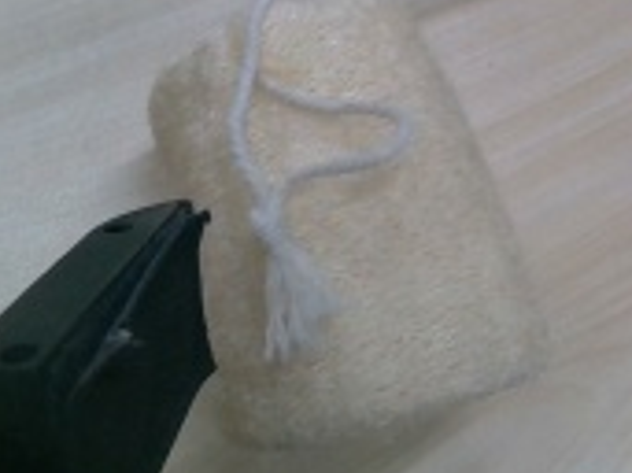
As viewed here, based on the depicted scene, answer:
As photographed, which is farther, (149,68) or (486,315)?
(149,68)

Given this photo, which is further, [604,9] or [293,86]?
[604,9]

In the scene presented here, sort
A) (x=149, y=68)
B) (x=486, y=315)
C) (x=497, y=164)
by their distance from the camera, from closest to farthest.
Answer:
1. (x=486, y=315)
2. (x=149, y=68)
3. (x=497, y=164)

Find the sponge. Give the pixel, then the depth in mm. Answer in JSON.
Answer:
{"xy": [352, 212], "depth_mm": 134}

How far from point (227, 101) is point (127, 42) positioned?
0.209ft

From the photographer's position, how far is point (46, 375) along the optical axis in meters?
0.067

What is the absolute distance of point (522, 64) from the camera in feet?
0.717

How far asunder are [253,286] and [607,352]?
122 millimetres

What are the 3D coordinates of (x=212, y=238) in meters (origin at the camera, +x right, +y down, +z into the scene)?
(-0.017, 0.000, 0.136)

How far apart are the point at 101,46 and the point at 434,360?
10.9 centimetres

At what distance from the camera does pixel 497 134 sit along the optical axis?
0.213 m

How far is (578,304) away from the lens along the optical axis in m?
0.211

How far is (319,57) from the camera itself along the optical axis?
140 millimetres

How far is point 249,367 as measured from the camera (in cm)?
13.0

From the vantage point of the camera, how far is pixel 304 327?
0.125m

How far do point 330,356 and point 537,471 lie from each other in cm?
9.7

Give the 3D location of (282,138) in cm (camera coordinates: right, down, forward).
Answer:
(-0.5, -1.6, 13.4)

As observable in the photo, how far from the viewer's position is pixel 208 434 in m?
0.181
